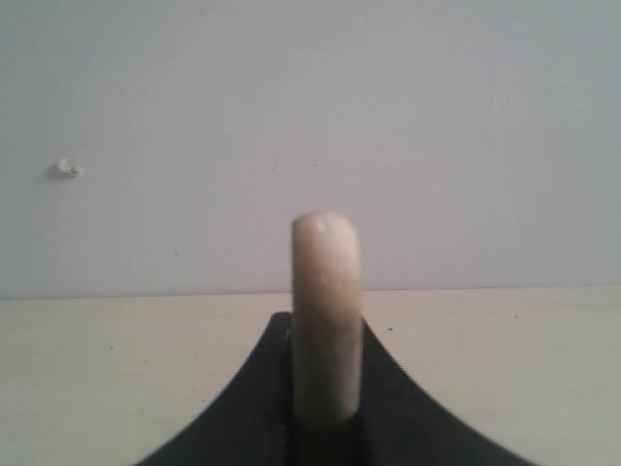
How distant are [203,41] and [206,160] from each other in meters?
0.093

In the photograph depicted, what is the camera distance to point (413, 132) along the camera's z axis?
0.399m

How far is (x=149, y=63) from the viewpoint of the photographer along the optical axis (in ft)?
1.203

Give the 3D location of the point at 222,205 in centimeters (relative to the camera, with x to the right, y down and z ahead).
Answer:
(-7.5, -0.8, 41.5)

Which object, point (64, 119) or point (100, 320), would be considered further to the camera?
point (100, 320)

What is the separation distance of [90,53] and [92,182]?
0.103 meters

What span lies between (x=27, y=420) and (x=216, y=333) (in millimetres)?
139

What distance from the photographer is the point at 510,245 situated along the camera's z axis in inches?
17.67

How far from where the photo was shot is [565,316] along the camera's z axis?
1.372 ft

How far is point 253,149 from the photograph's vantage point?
1.304ft

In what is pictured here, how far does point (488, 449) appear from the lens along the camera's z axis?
63 millimetres

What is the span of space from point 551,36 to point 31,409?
46.2 centimetres

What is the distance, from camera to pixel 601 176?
16.82 inches

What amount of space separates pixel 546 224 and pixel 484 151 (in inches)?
3.88

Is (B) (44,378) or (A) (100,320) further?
(A) (100,320)

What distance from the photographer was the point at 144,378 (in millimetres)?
346

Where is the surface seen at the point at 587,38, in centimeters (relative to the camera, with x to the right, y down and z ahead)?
(21.8, -13.8, 37.8)

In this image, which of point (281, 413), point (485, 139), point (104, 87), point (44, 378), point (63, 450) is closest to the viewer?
point (281, 413)

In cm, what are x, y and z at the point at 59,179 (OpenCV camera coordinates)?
(-20.6, -2.9, 39.9)

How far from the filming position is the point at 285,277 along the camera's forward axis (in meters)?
0.448

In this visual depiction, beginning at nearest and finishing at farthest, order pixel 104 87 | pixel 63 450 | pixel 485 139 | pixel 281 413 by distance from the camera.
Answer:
pixel 281 413 → pixel 63 450 → pixel 104 87 → pixel 485 139

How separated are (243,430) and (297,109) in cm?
33.7

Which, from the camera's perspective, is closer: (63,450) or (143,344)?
(63,450)
